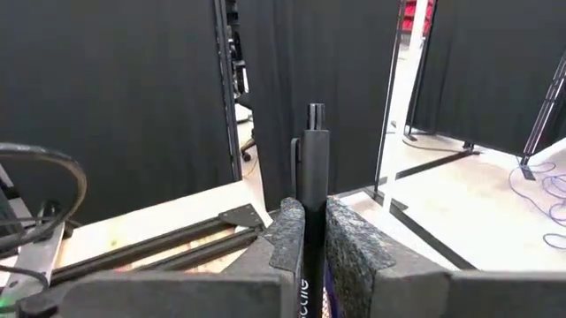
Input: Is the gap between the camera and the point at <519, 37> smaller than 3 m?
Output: yes
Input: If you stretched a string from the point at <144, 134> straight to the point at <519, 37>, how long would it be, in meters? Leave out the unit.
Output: 2.310
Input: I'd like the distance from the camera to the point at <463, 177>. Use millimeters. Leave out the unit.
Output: 1925
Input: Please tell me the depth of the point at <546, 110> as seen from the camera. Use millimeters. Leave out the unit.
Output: 1873
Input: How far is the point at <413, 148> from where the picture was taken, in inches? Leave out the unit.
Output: 91.7
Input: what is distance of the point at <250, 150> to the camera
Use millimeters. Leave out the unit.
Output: 1967
